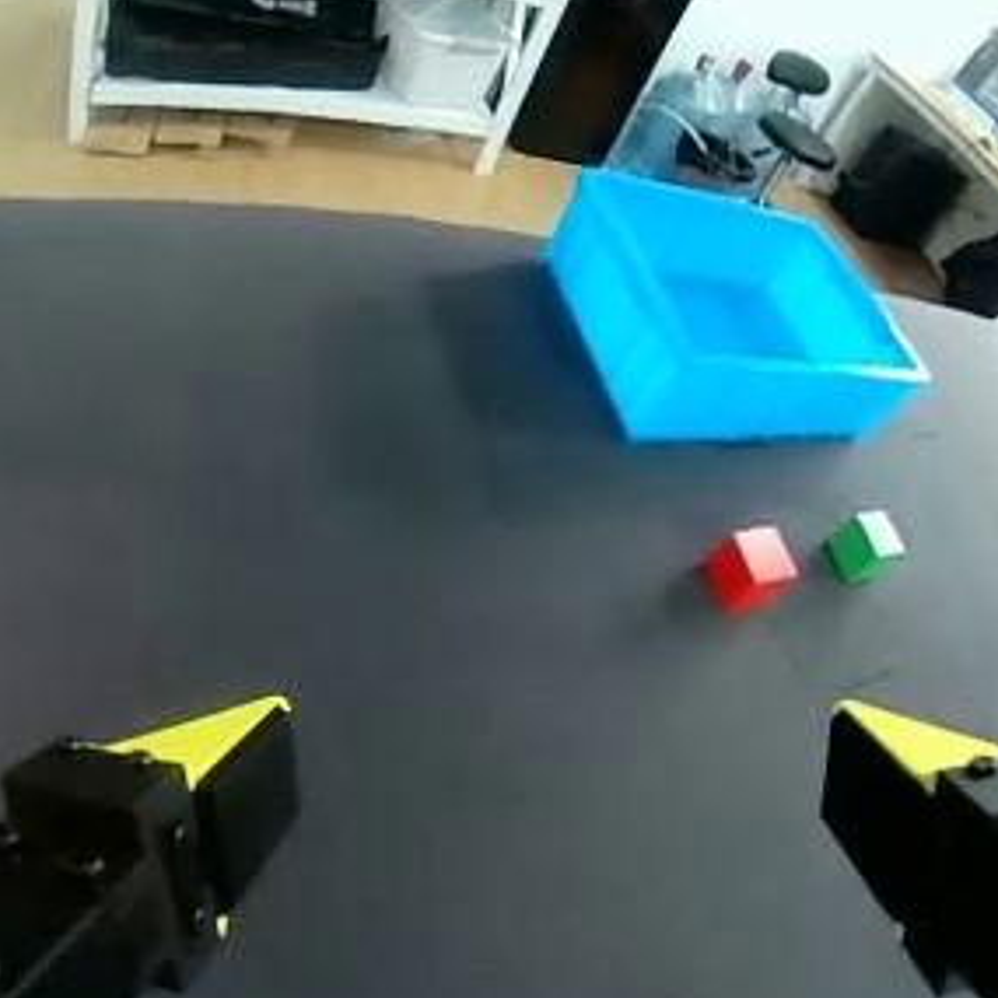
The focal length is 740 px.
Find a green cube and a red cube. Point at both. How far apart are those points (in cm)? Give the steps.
Green cube: pixel (870, 544), depth ≈ 39.3 cm
Red cube: pixel (747, 569), depth ≈ 34.4 cm
Gap across the image ≈ 8.7 cm
Depth gap = 39.3 - 34.4 = 4.9 cm
Total distance = √(gap across the image² + depth gap²) = √(8.7² + 4.9²) = 10.0 cm
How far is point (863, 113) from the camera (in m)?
2.61
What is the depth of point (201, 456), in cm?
29.2
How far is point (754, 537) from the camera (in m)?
0.36
